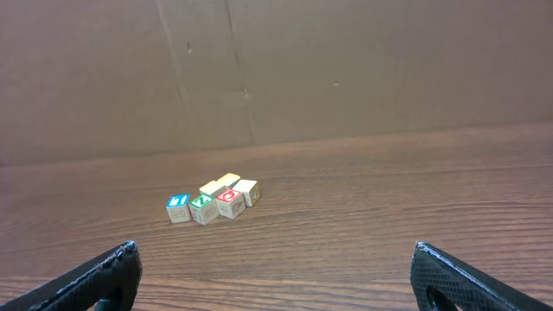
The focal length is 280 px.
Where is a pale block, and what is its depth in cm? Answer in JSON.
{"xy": [231, 204], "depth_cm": 40.7}
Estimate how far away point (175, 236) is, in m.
0.402
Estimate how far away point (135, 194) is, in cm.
53.1
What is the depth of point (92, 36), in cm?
60.3
